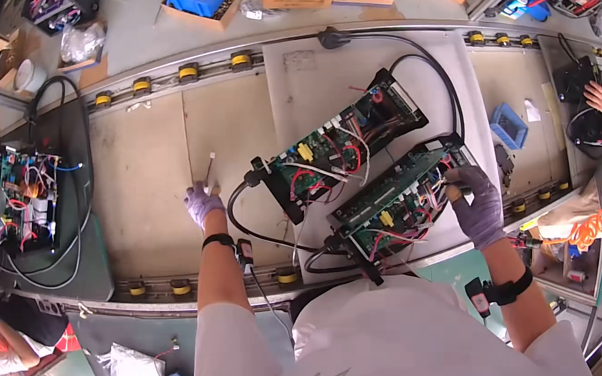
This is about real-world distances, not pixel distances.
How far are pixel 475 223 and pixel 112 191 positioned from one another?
0.909 meters

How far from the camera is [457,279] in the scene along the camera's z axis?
1.478 meters

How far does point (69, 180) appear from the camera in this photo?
2.013 feet

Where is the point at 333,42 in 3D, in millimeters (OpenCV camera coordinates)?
(79, -339, 592)

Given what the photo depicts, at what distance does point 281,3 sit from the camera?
571 mm

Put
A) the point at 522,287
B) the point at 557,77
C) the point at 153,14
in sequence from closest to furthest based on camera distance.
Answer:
the point at 522,287 → the point at 153,14 → the point at 557,77

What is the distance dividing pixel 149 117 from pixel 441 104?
818 mm

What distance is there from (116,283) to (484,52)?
141.2 cm

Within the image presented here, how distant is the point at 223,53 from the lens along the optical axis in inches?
25.53

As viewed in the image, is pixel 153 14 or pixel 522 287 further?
pixel 153 14

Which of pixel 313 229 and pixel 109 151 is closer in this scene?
pixel 313 229

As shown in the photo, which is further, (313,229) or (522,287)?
(313,229)

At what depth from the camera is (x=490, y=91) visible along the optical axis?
0.767 meters

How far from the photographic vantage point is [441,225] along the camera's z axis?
660 millimetres

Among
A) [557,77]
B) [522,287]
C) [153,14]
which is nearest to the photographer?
[522,287]

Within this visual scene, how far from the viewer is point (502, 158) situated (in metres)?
0.747

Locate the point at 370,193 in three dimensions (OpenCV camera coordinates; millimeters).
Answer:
(153, 13, 610)

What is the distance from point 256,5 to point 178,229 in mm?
627

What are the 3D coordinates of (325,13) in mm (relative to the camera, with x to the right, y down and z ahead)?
(64, -454, 628)

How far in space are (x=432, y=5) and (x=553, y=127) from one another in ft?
2.382

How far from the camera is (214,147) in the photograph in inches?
27.94

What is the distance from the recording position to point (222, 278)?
16.89 inches

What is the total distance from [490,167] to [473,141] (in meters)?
0.102
